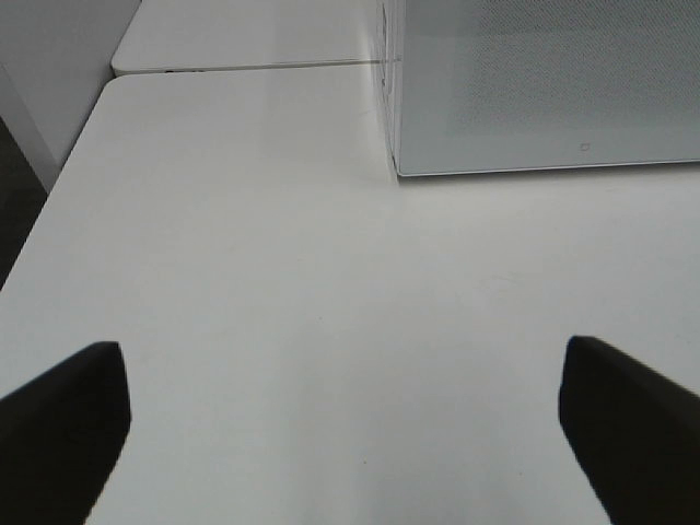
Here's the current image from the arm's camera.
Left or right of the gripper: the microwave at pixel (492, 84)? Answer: right
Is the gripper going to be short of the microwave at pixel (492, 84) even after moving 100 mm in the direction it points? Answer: yes
